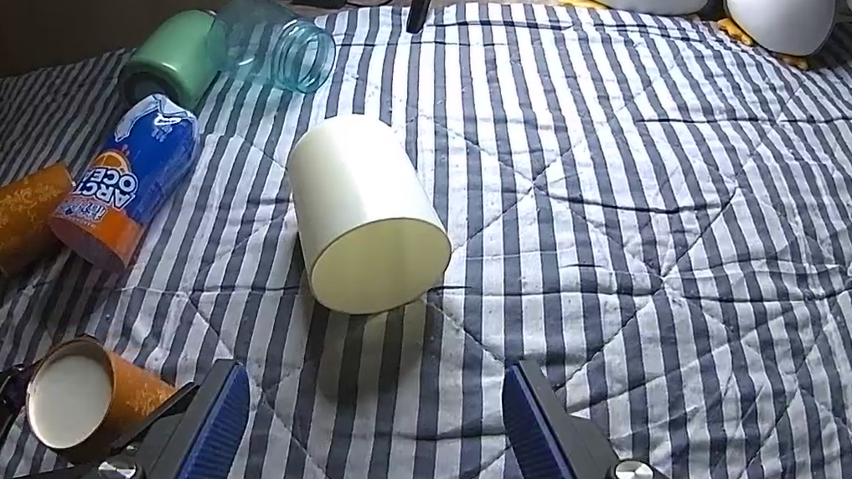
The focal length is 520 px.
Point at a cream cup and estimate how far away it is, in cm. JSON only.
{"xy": [363, 224], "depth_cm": 24.6}
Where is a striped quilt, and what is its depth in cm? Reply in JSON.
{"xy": [706, 240], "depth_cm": 28.5}
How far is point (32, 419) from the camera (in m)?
0.187
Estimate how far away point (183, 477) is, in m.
0.078
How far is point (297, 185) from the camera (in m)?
0.301
